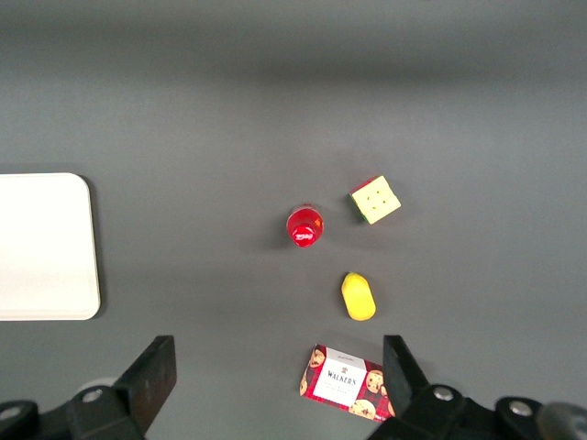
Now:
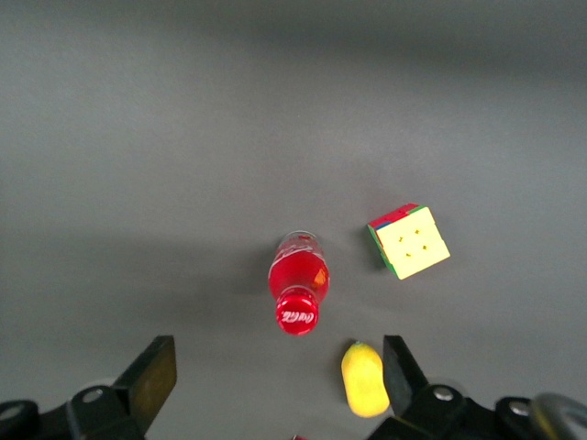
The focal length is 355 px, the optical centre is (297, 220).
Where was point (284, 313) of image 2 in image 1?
[297, 235]
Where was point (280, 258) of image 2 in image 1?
[293, 214]
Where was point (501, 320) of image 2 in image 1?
[448, 249]
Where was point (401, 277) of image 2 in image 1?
[371, 222]
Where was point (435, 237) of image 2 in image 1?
[390, 194]
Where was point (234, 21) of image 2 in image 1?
[246, 70]
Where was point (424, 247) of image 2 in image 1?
[383, 202]
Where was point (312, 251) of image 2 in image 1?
[311, 208]
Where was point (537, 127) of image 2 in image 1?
[455, 115]
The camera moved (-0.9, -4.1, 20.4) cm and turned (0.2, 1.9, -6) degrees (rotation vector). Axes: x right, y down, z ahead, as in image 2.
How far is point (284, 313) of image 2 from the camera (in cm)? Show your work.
Same point in image 1: (297, 235)
Lens distortion: small
Corrected for the turn = (297, 235) rotated by (-0.2, -1.9, 6) degrees = (284, 236)
Shift in y = 236 - 313 = -77 px
Pixels from centre = 236 - 220 = 16 px
Depth = (focal length * move down - pixels from centre * move ahead) / shift = (355 * (-4.1) - 16 * 20.4) / (-77) = (-1455.5 - 326.4) / (-77) = -1781.9 / (-77) = 23.1 cm
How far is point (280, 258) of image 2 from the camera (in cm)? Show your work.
Same point in image 1: (293, 214)
Lens distortion: small
Corrected for the turn = (293, 214) rotated by (-0.2, -1.9, 6) degrees = (282, 214)
Shift in y = 214 - 258 = -44 px
Pixels from centre = 214 - 220 = -6 px
Depth = (focal length * move down - pixels from centre * move ahead) / shift = (355 * (-4.1) - (-6) * 20.4) / (-44) = (-1455.5 - (-122.4)) / (-44) = -1333.1 / (-44) = 30.3 cm
